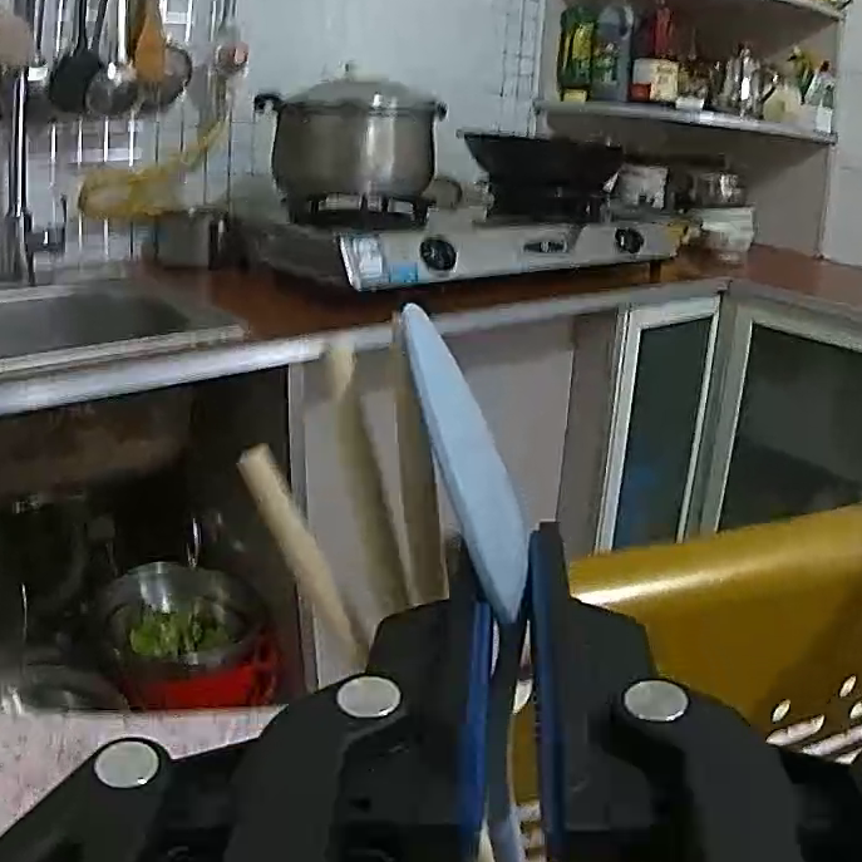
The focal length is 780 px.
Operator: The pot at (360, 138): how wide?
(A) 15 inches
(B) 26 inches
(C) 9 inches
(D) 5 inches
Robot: C
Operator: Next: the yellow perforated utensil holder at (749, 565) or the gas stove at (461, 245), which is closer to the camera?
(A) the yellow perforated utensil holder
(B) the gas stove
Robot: A
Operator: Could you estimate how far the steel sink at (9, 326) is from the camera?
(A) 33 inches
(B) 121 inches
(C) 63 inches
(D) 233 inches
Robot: A
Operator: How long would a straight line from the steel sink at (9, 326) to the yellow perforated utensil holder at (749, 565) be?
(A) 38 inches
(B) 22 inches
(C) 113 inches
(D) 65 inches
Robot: A
